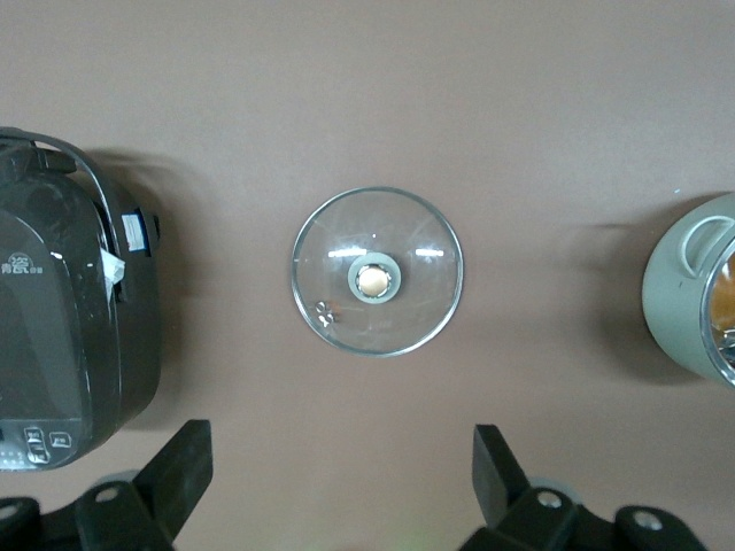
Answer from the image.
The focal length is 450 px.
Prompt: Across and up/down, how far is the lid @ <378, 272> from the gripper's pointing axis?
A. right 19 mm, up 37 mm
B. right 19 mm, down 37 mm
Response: A

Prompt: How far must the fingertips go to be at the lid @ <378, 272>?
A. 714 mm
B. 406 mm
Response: B

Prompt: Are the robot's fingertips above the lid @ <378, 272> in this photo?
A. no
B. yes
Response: A

